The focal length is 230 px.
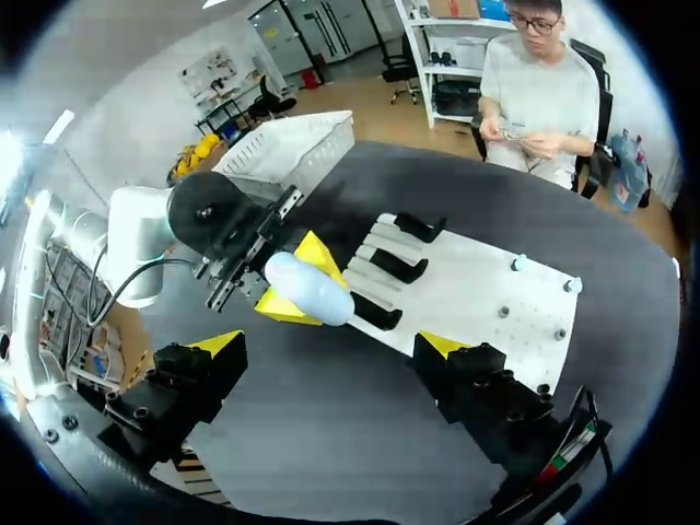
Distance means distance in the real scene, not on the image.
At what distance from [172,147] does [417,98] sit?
3818mm

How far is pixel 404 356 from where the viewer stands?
0.720ft

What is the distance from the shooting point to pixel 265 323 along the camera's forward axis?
306 millimetres

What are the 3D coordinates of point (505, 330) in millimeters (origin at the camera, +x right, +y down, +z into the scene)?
(174, 78, 184)

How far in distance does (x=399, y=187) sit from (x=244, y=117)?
156.33 inches

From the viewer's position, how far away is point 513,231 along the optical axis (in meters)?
0.24

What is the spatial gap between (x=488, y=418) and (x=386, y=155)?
0.45m

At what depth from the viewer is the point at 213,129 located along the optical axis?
9.408ft

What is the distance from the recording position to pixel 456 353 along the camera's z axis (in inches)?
3.22

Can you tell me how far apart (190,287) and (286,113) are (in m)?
3.77

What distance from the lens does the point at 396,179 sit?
0.37 m

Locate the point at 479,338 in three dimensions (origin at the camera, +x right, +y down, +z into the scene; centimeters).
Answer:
(14.5, 8.5, 19.3)

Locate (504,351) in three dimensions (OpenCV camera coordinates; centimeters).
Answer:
(16.9, 9.7, 17.3)

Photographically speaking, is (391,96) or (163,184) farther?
(163,184)

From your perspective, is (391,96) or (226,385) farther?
(391,96)

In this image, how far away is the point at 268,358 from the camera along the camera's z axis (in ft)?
0.90

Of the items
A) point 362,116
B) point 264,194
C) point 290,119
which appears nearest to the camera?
point 264,194

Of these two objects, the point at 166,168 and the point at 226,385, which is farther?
the point at 166,168

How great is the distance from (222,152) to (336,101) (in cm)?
174.5

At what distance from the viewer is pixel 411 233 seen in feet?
0.91

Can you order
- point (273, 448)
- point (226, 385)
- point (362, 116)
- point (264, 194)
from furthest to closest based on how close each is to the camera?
point (362, 116)
point (264, 194)
point (273, 448)
point (226, 385)

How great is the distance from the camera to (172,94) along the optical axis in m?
2.42

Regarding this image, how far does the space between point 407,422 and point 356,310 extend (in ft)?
0.44
